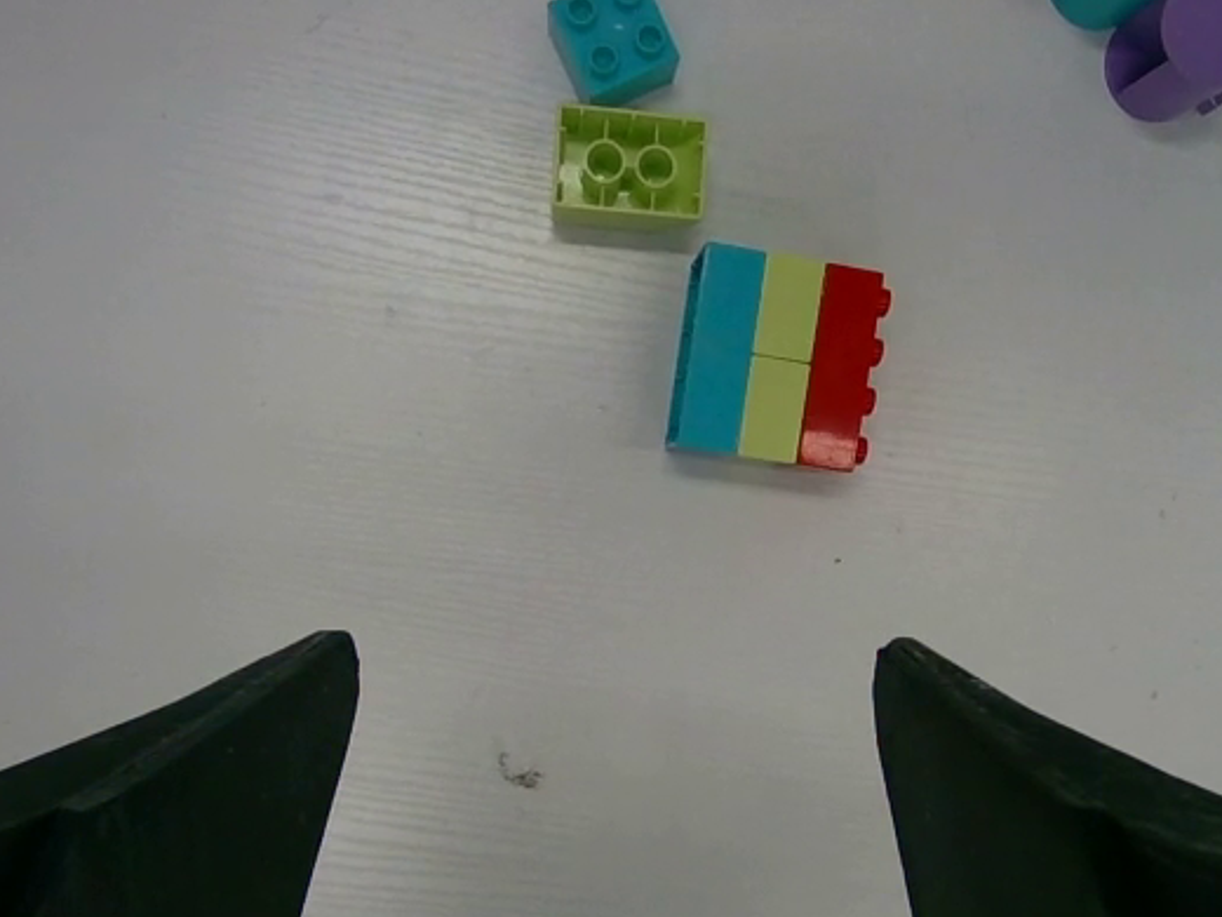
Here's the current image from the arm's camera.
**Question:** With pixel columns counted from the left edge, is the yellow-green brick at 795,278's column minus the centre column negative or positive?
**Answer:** positive

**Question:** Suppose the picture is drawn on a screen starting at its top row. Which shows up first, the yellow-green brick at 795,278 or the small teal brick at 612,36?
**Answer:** the small teal brick

